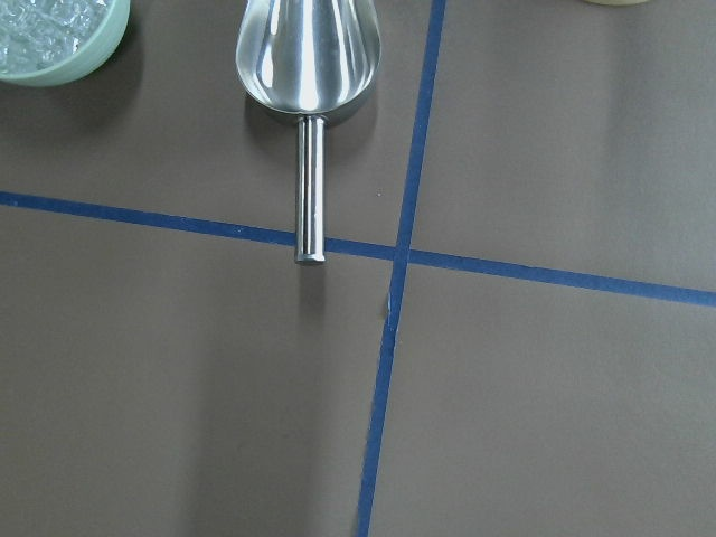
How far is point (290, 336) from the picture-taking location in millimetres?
367

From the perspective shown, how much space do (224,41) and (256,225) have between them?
141 mm

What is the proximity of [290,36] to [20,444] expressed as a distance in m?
0.346

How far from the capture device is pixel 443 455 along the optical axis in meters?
0.357

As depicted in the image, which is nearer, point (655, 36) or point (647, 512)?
point (647, 512)

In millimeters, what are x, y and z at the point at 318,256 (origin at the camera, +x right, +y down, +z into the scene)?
(-25, -6, 314)

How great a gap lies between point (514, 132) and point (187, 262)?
0.253 meters

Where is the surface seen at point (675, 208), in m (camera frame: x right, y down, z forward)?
(0.223, -0.041, 0.365)

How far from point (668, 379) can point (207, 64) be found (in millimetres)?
399

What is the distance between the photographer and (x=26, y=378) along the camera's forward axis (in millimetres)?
371

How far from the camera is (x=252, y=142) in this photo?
0.379m

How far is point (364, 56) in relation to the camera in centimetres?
35.3

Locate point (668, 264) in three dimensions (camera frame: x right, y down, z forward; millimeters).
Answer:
(217, -2, 362)

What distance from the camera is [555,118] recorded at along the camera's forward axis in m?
0.372

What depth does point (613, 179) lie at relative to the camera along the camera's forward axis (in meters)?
0.368

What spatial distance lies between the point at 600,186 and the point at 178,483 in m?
0.364

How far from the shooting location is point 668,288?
0.361 m

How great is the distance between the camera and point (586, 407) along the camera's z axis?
35.7 centimetres

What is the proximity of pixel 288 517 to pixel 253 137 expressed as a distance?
271 mm

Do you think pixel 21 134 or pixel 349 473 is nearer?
pixel 349 473

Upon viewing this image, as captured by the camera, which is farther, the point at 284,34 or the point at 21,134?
the point at 21,134
